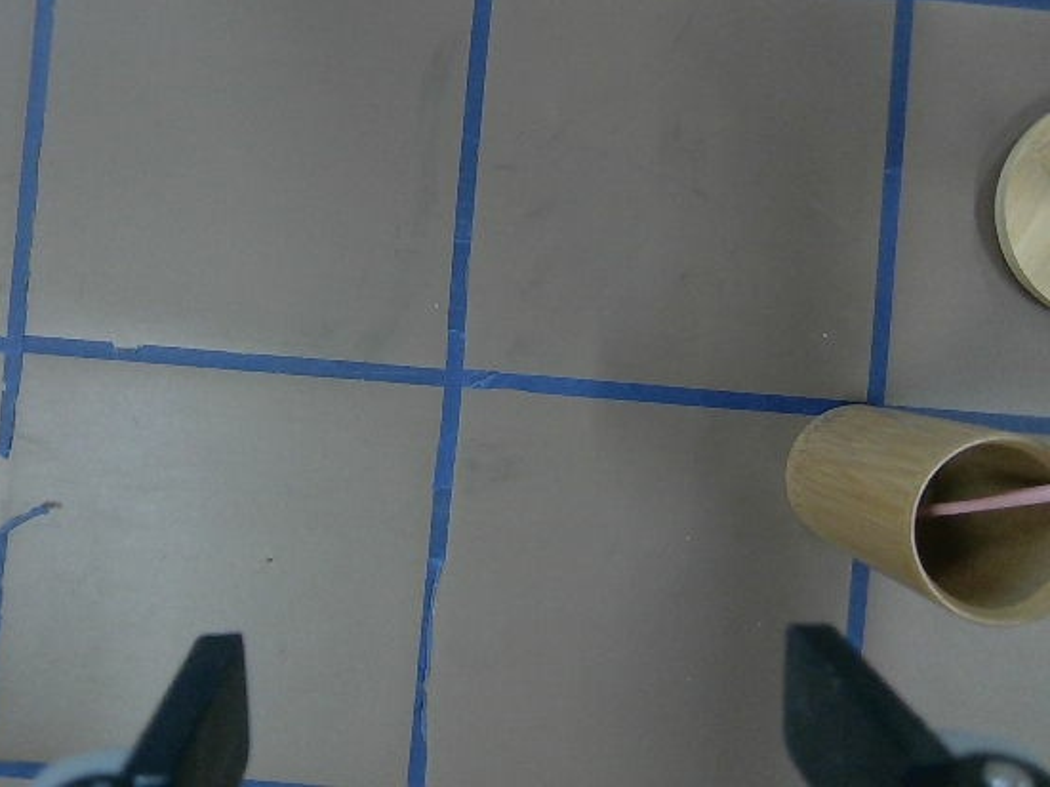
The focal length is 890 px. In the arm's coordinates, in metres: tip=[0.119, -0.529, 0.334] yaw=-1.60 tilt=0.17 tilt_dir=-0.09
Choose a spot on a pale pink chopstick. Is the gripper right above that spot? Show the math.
Pale pink chopstick: at (967, 505)
Where the gripper would land: (462, 468)
Gap right in the image: about 0.232 m
Gap up in the image: about -0.013 m
Image right, in the arm's axes = (cos(yaw), sin(yaw)) = (cos(-1.60), sin(-1.60)) = (-0.029, -1.000)
Image up, in the arm's axes = (-sin(yaw), cos(yaw)) = (1.000, -0.029)
Move = gap right * image right + gap up * image up = 0.232 * (-0.029, -1.000) + (-0.013) * (1.000, -0.029) = (-0.020, -0.232) m
New position = tip + move = (0.119, -0.529) + (-0.020, -0.232) = (0.099, -0.761) m
Distance to move = sqrt((-0.020)^2 + (-0.232)^2) = 0.233 m
Lined up (within 0.02 m)? 0.233 >= 0.02, so no
